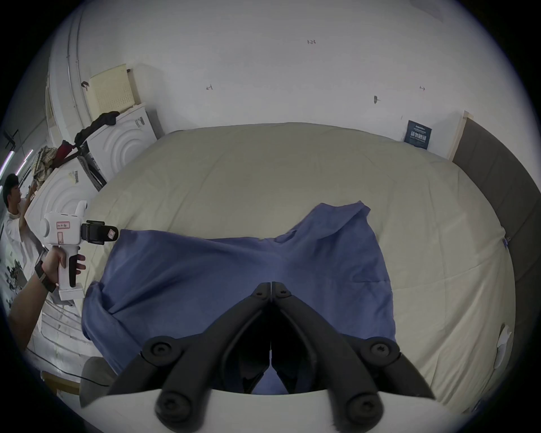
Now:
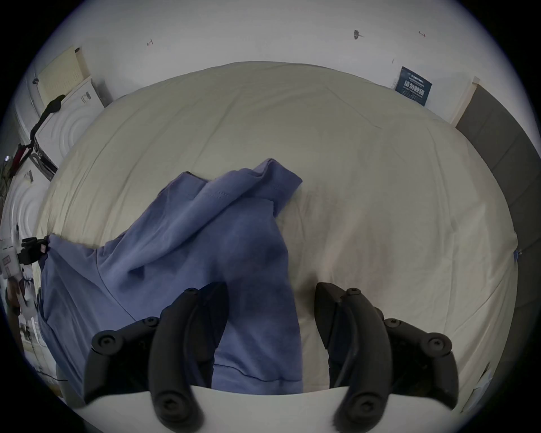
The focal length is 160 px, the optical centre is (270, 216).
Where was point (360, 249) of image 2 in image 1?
[395, 233]
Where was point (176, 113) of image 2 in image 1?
[281, 165]
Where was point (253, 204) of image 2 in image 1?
[357, 217]
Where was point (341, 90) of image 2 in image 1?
[373, 155]
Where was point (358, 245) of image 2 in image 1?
[394, 232]
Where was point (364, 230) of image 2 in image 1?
[395, 227]
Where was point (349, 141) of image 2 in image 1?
[384, 191]
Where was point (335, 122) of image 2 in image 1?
[375, 181]
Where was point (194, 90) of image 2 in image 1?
[279, 147]
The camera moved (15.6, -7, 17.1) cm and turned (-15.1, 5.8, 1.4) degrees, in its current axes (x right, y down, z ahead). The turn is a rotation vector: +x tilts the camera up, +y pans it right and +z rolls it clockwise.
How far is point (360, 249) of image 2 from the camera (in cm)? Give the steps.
Match in image 1: (395, 233)
Lens distortion: too large to triangulate
Depth by eye ≈ 11.2 cm
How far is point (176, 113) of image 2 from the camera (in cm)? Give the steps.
Match in image 1: (281, 165)
Lens distortion: too large to triangulate
Depth by eye ≈ 22.2 cm
